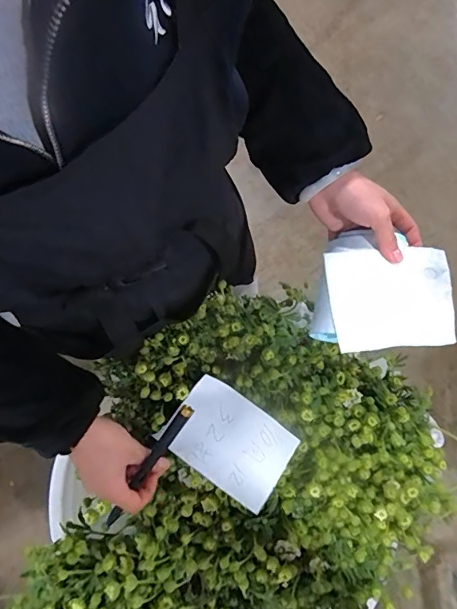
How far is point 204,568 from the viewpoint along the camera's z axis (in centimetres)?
52.2

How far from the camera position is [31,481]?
4.370 ft

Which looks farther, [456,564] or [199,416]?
[456,564]

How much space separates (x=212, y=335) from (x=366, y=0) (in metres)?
1.599

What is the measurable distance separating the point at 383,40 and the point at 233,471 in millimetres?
1618

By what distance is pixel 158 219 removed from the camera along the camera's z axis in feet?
1.054

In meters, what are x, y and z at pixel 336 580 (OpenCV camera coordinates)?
(0.127, 0.325, 0.526)

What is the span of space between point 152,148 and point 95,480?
324 millimetres

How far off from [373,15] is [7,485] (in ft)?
6.417

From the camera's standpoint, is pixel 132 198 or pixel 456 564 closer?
pixel 132 198

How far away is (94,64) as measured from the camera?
0.697 ft

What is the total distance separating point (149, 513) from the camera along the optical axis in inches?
20.97

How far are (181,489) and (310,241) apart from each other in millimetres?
1028

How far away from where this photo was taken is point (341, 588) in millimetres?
524

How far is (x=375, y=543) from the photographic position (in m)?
0.527

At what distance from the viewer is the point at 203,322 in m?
0.588

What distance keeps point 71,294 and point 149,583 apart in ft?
1.228

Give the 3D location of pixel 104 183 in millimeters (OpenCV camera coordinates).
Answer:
(-71, -70, 257)

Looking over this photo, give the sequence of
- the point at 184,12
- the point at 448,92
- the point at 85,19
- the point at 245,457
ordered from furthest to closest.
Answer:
the point at 448,92
the point at 245,457
the point at 184,12
the point at 85,19

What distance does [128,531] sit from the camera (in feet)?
1.920

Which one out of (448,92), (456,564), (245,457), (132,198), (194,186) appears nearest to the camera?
(132,198)

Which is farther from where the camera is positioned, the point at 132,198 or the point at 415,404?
the point at 415,404

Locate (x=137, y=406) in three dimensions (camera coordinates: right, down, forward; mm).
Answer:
(-117, 131, 573)
